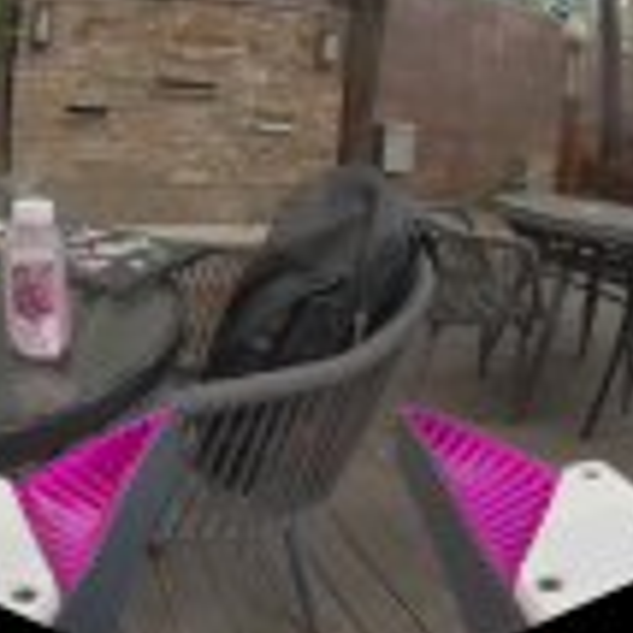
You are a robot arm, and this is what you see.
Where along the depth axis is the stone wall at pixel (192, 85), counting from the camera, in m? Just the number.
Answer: 3.267
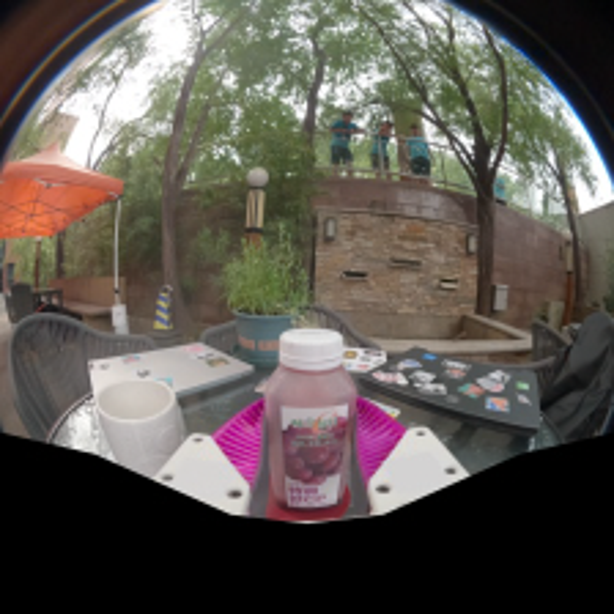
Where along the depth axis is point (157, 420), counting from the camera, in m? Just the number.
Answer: 0.143
